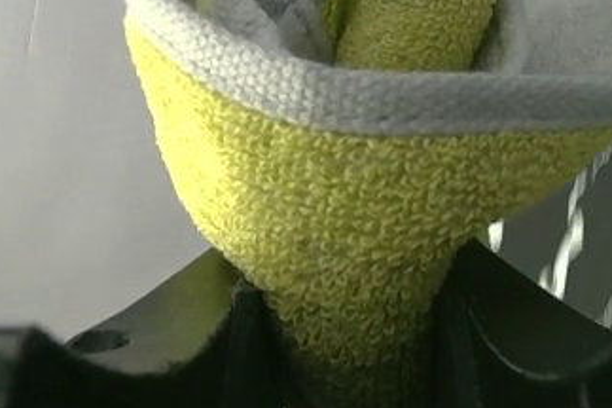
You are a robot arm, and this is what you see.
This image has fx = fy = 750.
| side offset from the fingertips to the roll at 372,148 | right: 0.3 cm |
| sensor-to-roll at 372,148 distance | 8.0 cm |
